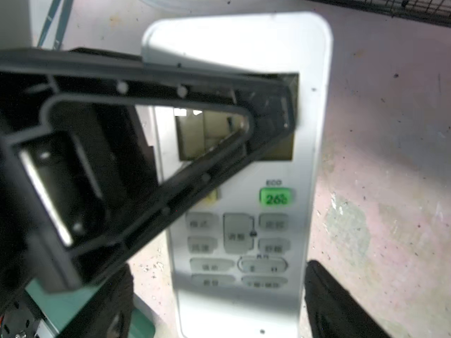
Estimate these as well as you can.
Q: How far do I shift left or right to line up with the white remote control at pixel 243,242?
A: right by 1.1 cm
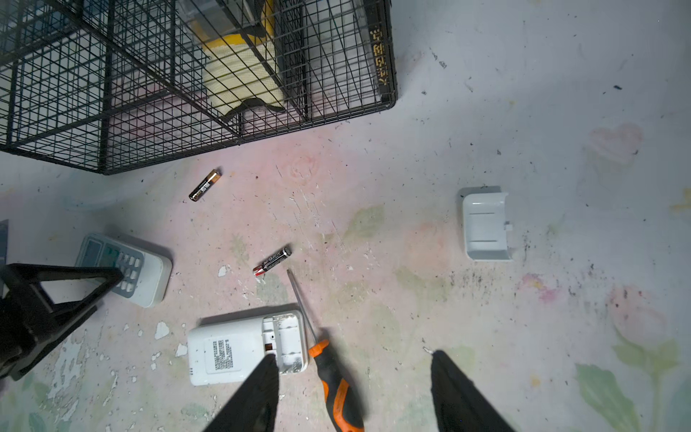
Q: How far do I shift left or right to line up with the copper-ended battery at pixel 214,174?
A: left by 15.7 cm
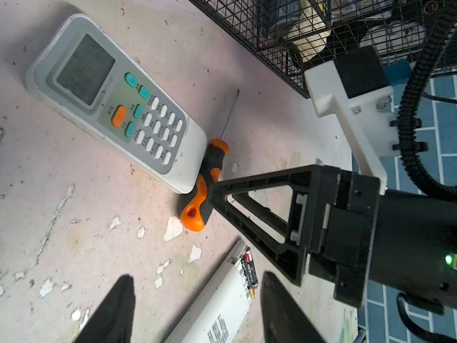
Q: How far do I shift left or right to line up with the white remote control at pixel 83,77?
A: left by 6.2 cm
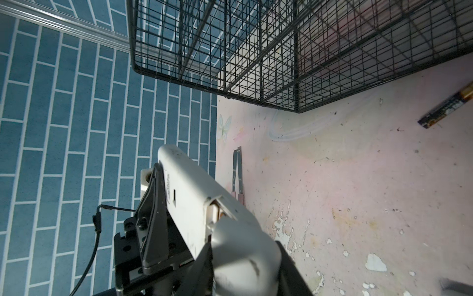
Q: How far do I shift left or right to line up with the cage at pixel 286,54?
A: right by 9.6 cm
